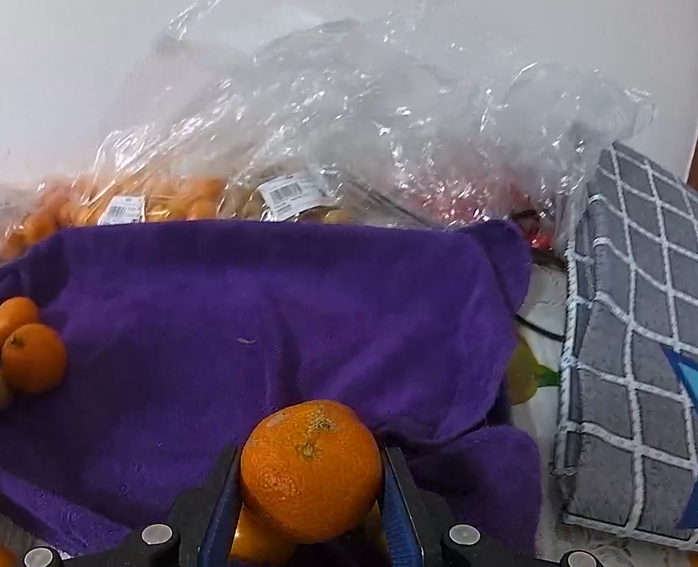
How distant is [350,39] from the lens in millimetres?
312

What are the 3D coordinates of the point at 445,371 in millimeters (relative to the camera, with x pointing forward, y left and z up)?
(190, -47, -41)

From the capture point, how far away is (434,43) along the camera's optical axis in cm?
20.8

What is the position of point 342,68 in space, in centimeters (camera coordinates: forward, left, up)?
(30.8, 0.1, 18.3)

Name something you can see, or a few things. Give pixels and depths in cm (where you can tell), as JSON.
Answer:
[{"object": "purple towel", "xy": [265, 329], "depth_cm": 21.7}, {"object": "orange", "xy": [312, 468], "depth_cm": 9.3}, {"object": "blue star", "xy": [697, 369]}]

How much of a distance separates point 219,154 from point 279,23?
0.471 ft

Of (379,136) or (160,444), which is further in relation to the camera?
(379,136)

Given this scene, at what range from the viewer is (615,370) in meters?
0.17

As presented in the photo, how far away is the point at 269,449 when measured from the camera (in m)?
0.10

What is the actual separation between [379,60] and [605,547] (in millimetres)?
337

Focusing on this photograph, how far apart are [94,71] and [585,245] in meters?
0.48

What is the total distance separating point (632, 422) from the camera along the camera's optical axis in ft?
0.48

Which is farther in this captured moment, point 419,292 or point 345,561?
point 419,292

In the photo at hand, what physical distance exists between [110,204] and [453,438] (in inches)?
13.81

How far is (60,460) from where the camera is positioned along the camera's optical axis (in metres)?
0.14

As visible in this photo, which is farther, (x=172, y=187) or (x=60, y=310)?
(x=172, y=187)

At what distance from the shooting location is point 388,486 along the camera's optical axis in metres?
0.09

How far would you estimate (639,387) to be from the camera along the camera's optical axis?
0.537 feet
